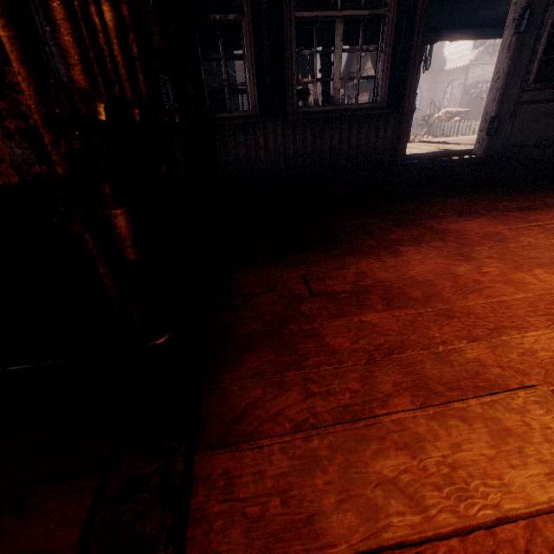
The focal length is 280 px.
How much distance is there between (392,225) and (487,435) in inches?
69.9

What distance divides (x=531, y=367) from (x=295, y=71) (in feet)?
14.9

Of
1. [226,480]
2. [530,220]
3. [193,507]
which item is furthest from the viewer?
[530,220]

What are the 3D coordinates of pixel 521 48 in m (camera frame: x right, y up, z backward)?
(3.70, 3.45, -4.19)

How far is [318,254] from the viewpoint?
187 cm

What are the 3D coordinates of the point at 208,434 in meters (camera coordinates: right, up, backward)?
(-0.21, -0.47, -0.83)

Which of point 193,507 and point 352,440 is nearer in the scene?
point 193,507

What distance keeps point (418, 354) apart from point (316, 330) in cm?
40

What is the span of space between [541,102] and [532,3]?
1.34 metres

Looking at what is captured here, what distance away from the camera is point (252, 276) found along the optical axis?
5.44ft

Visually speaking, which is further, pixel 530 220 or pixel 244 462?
pixel 530 220

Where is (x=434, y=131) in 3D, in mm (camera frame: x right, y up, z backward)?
(10996, 10153, -19281)

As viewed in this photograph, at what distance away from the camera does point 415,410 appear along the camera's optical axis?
0.83m

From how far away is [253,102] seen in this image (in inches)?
160

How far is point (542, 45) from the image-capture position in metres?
3.99

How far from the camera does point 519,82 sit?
169 inches

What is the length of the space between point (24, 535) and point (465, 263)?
2076 millimetres

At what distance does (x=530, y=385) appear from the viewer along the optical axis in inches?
35.6

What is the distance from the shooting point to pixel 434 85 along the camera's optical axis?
28.2 m

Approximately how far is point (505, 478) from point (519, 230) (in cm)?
199

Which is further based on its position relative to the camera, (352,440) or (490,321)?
(490,321)

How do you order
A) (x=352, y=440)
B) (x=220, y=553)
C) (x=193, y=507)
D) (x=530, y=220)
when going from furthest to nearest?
(x=530, y=220) > (x=352, y=440) > (x=193, y=507) > (x=220, y=553)

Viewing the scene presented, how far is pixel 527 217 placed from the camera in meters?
2.20
